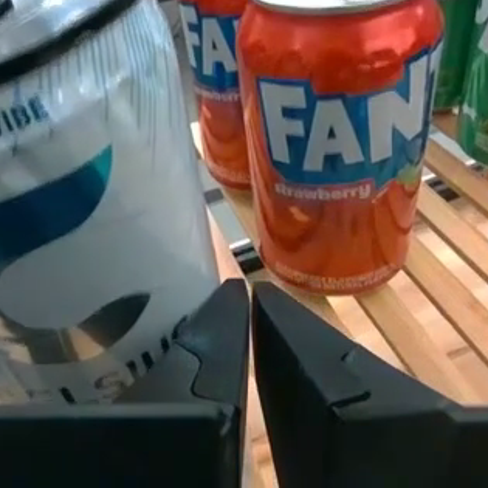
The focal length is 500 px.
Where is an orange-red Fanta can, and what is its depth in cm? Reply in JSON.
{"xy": [341, 25], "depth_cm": 13.6}
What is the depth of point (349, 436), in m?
0.053
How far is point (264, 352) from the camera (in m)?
0.087
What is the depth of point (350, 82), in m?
0.141
